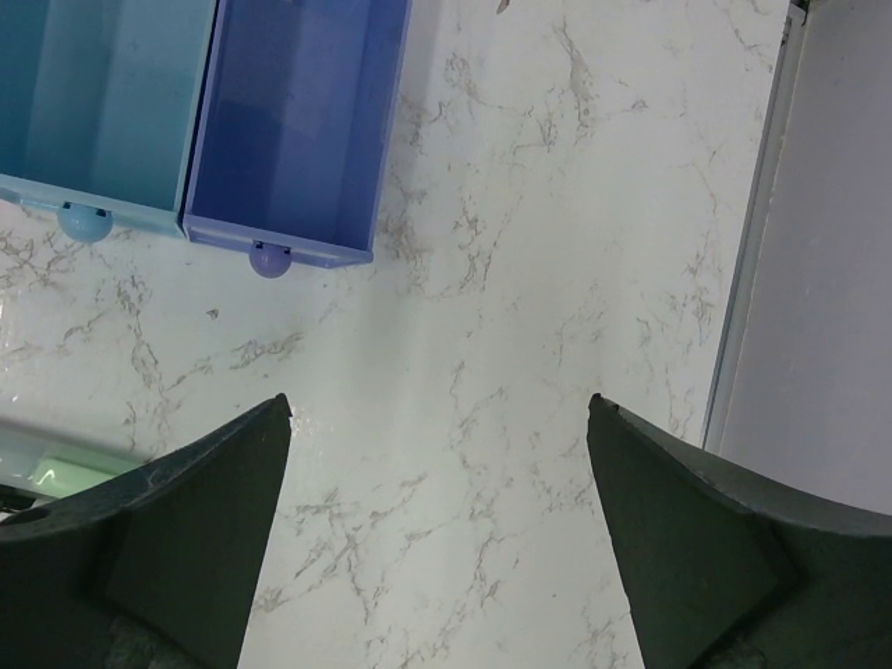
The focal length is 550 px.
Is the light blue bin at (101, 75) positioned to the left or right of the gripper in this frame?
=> left
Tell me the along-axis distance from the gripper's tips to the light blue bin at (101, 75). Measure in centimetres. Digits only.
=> 17.5
